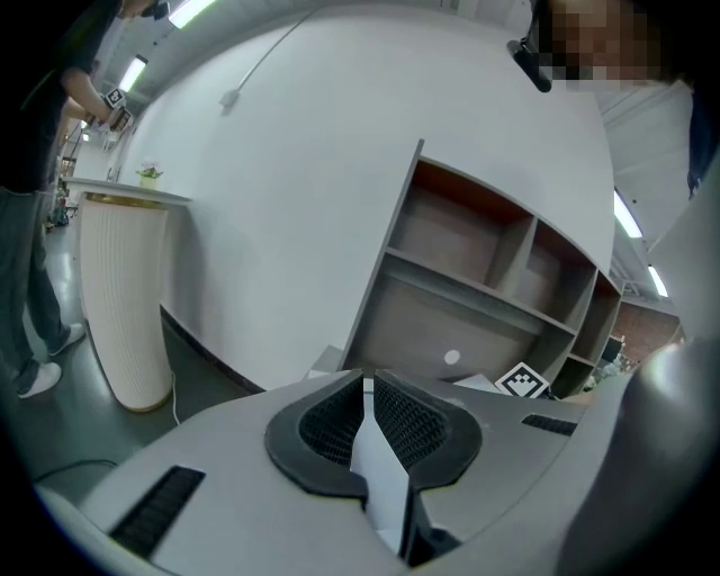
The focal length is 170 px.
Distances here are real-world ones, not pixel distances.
Let me check the distance from pixel <423, 302> to pixel <344, 318>.
approx. 23.6 centimeters

what is distance between pixel <507, 365> and pixel <325, 340>
approx. 62.5 centimeters

What depth does the camera see pixel <344, 318> at?
approx. 50.6 centimeters

Report the depth value at pixel <379, 339>.
approx. 49.4 centimeters

How far does pixel <466, 381> sit from pixel <379, 339>?
approx. 30.0 centimeters

From where this photo was taken, how far away is pixel <423, 302>?
approx. 45.9 centimeters

What depth does the camera see pixel <514, 338> at?
approx. 42.9 centimeters

How much distance separates the camera from pixel <507, 365>?
approx. 44.4 centimeters

